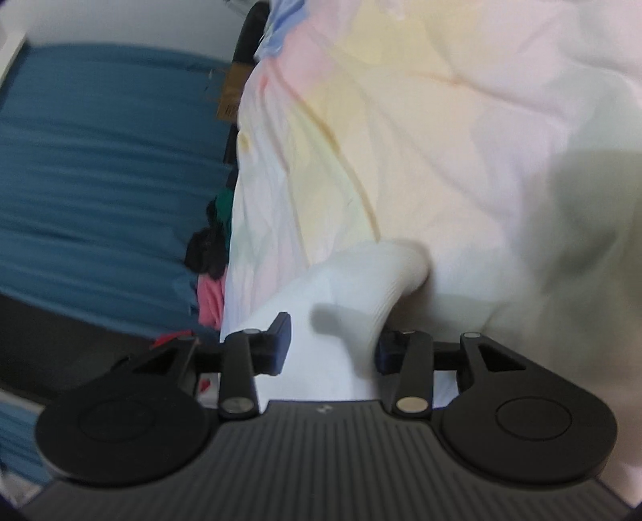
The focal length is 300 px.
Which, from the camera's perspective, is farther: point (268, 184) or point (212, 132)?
point (212, 132)

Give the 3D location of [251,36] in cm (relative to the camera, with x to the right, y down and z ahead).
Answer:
(-37.3, -107.2, 115.1)

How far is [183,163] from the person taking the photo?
1.577 meters

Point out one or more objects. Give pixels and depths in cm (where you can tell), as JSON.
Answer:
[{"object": "white sock", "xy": [353, 289]}, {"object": "pastel sheet", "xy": [441, 120], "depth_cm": 16.7}]

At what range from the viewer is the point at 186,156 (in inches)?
61.65

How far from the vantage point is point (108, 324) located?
4.386ft

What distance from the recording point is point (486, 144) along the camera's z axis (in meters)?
0.140

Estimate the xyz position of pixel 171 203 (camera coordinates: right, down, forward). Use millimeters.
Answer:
(-910, -296, 1558)

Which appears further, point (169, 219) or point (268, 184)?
point (169, 219)

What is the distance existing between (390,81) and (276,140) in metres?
0.228

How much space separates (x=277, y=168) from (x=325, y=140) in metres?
0.125

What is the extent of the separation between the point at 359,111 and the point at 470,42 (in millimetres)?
119

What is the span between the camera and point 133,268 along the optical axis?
57.07 inches

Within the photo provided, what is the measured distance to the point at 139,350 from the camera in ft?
5.084

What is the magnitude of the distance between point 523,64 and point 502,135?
0.047 meters

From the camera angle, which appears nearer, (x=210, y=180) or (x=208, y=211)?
(x=208, y=211)

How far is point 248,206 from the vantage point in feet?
1.586

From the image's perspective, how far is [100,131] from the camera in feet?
4.340
